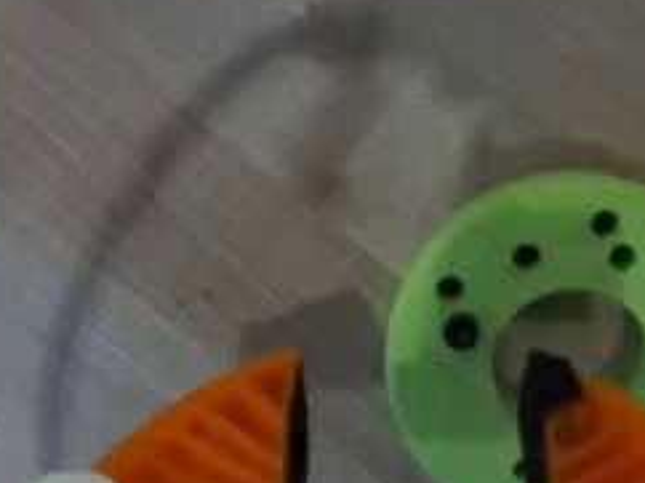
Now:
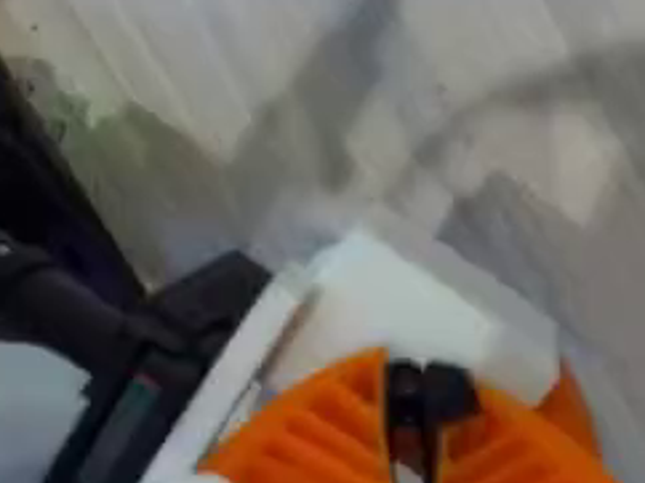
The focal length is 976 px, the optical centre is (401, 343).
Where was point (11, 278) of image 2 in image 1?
out of view
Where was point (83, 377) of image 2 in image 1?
out of view
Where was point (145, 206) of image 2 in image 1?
out of view
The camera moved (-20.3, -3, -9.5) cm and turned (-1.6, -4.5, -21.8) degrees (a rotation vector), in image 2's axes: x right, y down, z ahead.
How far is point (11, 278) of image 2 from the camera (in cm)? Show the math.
Match in image 1: out of view, so can't triangulate
Estimated depth ~ 22.1 cm
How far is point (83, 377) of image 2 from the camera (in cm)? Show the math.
Match in image 1: out of view, so can't triangulate
Estimated depth ~ 20.9 cm
